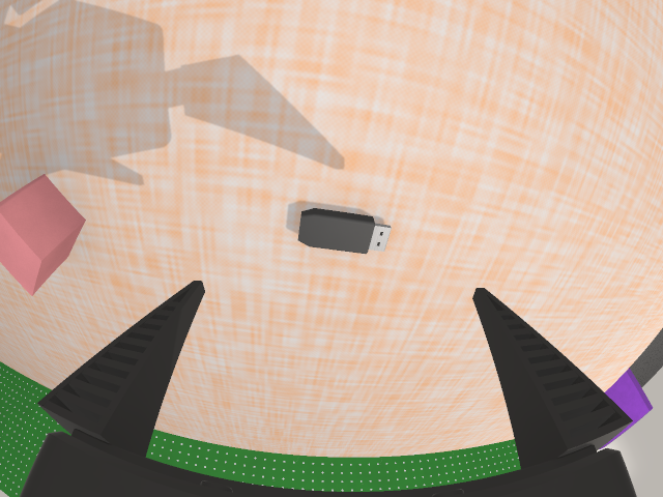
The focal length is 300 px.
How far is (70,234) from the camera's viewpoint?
133 mm

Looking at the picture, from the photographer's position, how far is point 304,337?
19.8 centimetres

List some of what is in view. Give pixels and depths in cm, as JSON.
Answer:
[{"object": "plug", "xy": [342, 231], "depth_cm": 14.5}, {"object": "cube", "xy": [36, 232], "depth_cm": 11.0}]

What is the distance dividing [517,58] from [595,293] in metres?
0.208

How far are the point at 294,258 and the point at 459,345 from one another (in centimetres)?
14.4

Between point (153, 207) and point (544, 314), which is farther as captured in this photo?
point (544, 314)

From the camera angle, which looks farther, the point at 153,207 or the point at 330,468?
the point at 330,468

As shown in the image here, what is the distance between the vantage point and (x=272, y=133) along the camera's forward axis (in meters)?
0.126

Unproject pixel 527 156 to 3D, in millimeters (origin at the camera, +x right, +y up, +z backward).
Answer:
(103, 48, -131)

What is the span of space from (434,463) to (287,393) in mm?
460

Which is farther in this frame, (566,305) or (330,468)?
(330,468)

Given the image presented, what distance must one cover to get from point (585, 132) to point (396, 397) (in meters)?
0.253

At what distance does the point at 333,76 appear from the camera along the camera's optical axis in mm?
113

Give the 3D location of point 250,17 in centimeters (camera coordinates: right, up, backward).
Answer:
(-3.4, 9.6, -9.7)

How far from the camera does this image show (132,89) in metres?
0.109

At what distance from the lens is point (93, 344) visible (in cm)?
21.3

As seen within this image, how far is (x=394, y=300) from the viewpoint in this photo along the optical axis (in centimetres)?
18.1

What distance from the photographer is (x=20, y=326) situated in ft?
0.694
